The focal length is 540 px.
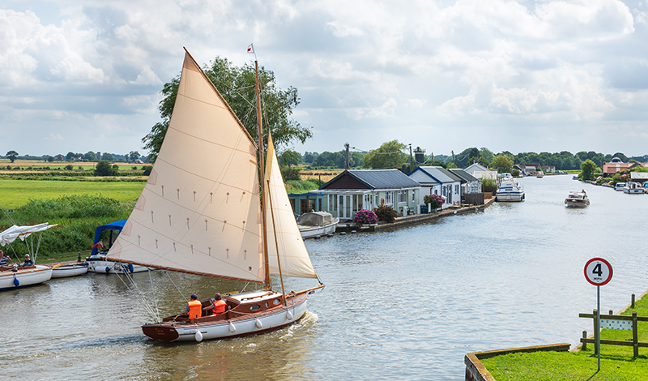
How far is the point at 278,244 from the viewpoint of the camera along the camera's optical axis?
2222cm

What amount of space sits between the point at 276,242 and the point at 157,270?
1459cm

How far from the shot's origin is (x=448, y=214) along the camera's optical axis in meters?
71.1

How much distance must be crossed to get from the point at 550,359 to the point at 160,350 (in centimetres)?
1242

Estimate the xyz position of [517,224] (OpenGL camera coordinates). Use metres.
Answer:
(21.33, -3.79, -59.56)

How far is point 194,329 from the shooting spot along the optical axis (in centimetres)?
1911

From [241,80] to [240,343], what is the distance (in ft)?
106

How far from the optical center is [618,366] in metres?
13.8

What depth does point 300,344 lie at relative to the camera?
19.5 meters

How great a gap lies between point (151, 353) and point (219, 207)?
18.5ft

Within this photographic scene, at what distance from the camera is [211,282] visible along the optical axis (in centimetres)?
2986

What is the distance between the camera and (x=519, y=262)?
36406 mm

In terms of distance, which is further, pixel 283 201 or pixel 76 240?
pixel 76 240

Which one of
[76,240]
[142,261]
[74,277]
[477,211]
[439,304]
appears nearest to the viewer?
[142,261]

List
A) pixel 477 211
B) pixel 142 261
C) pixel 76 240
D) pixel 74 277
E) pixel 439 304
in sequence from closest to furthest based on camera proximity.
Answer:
1. pixel 142 261
2. pixel 439 304
3. pixel 74 277
4. pixel 76 240
5. pixel 477 211

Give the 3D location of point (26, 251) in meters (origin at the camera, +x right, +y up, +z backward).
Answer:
(-18.52, -3.80, -33.69)

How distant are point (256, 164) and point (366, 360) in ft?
27.7

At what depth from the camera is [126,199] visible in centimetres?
6019

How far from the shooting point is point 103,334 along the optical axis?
20.1 meters

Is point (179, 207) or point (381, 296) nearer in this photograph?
point (179, 207)

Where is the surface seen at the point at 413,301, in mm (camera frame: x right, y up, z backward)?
(4237, -5234, -25641)

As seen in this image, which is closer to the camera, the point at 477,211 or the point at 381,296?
the point at 381,296

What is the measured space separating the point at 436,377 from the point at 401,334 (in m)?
4.28
